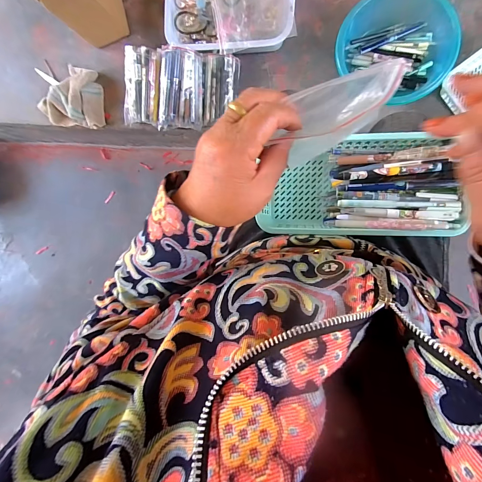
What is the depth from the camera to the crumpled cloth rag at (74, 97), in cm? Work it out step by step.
Edges: (37, 105), (104, 105)
Actual span across the view ≈ 17.2 cm
Apparent span = 104 − 37 = 67 px
Focal length ≈ 270 px
Depth = focal length × actual span ÷ apparent span = 270 × 17.2 ÷ 67 = 69.3 cm
